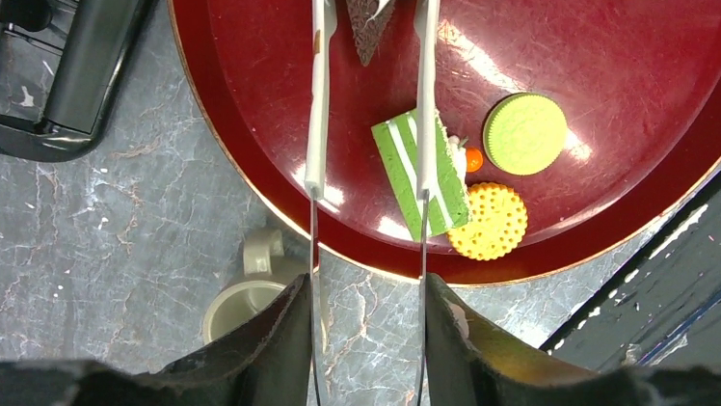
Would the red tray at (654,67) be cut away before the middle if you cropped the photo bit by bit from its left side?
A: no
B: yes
A
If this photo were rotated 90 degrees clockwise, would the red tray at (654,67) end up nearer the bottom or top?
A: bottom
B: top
A
